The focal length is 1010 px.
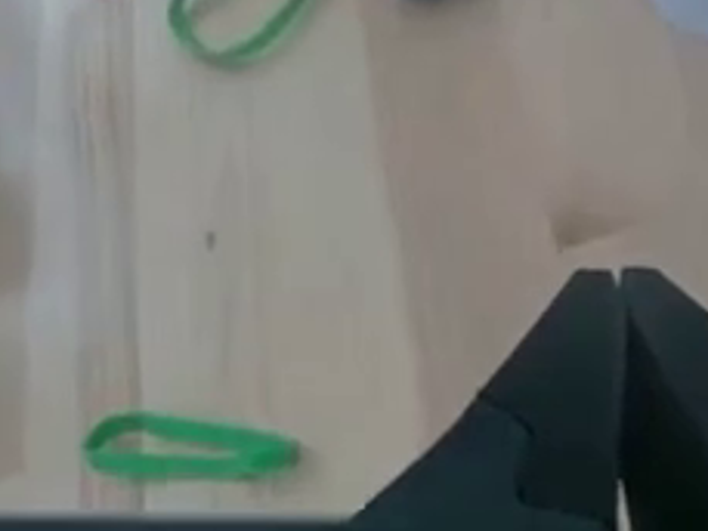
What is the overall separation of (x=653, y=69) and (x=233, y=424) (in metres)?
0.156

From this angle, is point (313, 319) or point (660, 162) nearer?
point (660, 162)

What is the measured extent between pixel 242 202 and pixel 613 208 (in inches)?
4.89

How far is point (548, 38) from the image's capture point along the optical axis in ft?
0.954

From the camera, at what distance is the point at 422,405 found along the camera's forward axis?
0.270 meters

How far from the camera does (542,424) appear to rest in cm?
7.3

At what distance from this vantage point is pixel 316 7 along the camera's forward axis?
0.343 m

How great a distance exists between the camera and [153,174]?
35.5 centimetres

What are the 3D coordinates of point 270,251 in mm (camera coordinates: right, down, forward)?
(-24, -5, 316)

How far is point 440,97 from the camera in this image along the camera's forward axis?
0.303 m

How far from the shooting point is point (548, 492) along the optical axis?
0.063 metres

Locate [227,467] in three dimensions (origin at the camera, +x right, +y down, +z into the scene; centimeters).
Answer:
(-3.4, 5.6, 29.5)

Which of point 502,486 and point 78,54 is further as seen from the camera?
point 78,54

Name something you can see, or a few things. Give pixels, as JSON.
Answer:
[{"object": "green band", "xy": [190, 446]}]

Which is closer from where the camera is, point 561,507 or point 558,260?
point 561,507

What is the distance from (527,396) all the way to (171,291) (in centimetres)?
26.3

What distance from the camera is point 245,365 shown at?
1.001 ft

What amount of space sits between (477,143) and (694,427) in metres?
0.222
